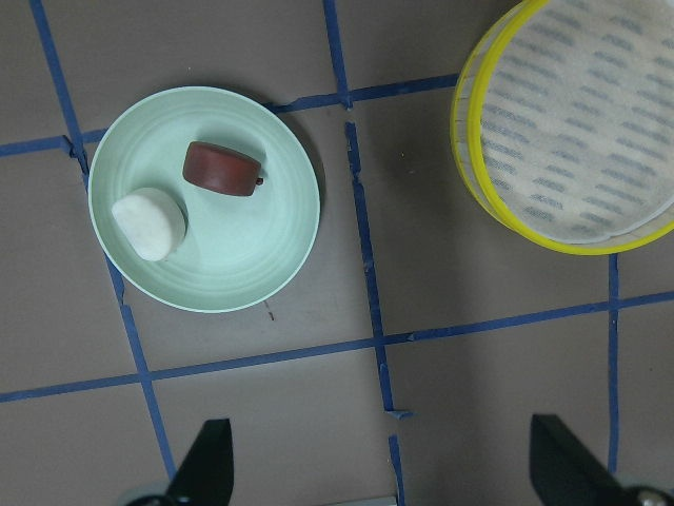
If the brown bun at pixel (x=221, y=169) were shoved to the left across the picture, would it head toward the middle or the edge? the edge
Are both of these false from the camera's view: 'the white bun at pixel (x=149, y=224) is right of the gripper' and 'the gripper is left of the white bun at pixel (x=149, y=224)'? yes
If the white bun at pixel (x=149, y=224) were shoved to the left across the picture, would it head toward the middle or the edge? the edge
